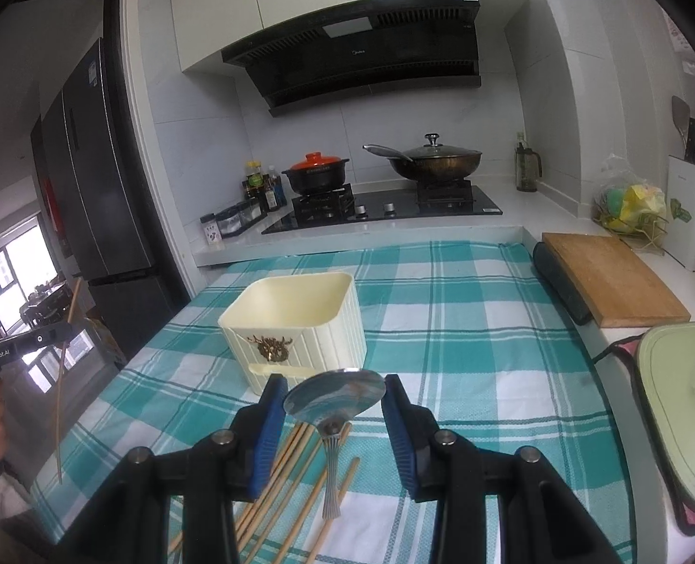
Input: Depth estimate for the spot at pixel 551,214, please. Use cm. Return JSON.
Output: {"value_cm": 67.6}
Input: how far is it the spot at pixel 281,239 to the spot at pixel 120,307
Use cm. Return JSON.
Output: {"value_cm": 103.5}
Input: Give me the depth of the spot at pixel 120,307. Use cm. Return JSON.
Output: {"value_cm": 115.0}
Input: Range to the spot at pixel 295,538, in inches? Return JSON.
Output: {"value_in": 7.6}
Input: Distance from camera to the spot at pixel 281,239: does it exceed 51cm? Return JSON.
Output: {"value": true}
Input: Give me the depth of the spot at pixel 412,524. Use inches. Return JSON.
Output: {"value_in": 7.6}
